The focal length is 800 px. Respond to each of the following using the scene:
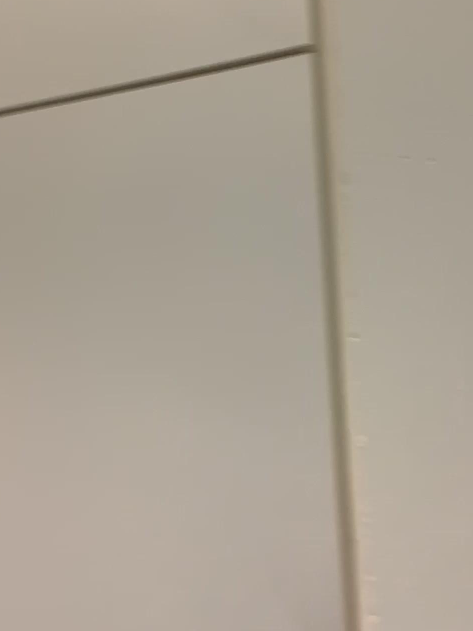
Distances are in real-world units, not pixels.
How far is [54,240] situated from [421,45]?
19.4 inches

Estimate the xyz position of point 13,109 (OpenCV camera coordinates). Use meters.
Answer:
(-0.29, -0.27, 1.05)

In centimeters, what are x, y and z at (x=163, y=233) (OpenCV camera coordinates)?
(-9, -10, 94)

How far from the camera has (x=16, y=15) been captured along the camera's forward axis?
3.46ft

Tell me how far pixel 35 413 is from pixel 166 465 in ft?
0.62

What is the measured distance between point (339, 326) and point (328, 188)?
15 centimetres

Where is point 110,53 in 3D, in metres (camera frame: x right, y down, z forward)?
(-0.16, -0.33, 0.99)

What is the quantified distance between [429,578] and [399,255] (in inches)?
12.0

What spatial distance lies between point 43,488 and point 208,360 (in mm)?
260

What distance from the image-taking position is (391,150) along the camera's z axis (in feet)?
2.64

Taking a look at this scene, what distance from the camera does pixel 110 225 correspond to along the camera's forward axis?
0.97m

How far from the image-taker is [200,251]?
0.92 metres

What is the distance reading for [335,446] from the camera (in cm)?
84

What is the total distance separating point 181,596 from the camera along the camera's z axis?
89cm

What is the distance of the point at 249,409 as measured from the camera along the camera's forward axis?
34.6 inches

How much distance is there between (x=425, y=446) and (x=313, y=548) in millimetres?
171

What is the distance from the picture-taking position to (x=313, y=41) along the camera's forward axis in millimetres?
892

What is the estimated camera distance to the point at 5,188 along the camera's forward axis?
1.03m
